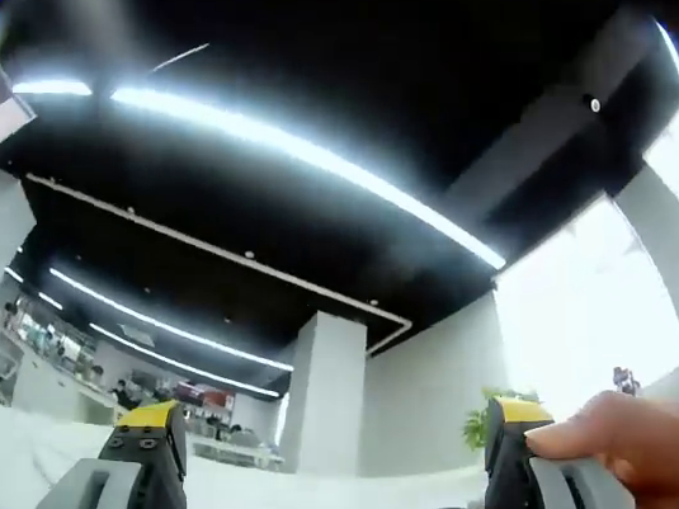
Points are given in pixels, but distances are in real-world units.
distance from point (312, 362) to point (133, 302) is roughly 3.28 meters
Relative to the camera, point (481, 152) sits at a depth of 1.64 meters.
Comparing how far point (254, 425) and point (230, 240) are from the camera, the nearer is point (230, 240).
